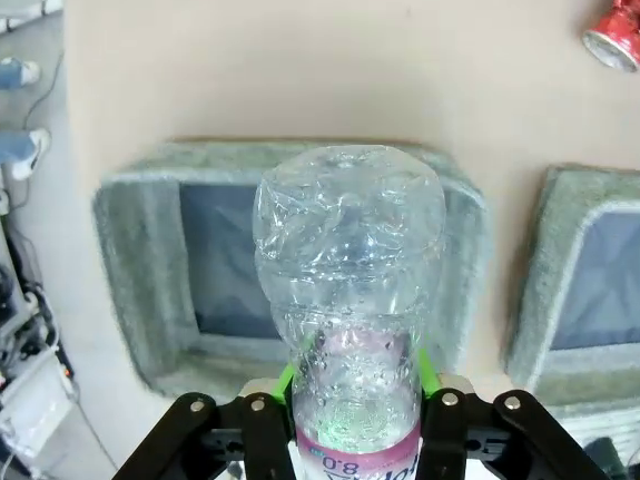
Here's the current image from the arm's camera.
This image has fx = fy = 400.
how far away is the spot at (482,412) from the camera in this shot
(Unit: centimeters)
10.2 centimeters.
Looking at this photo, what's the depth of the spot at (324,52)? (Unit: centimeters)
29.1 centimeters.
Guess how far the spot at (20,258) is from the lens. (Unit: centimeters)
155.6 centimeters.
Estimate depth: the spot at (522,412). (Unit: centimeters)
9.5 centimeters.
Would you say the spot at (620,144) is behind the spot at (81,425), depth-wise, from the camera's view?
No.
